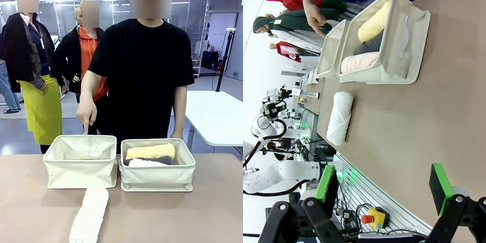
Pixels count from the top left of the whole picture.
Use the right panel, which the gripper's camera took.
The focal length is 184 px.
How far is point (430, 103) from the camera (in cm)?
41.0
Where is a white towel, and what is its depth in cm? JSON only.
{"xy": [340, 117], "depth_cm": 71.0}
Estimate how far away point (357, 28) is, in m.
0.59
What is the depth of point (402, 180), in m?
0.45
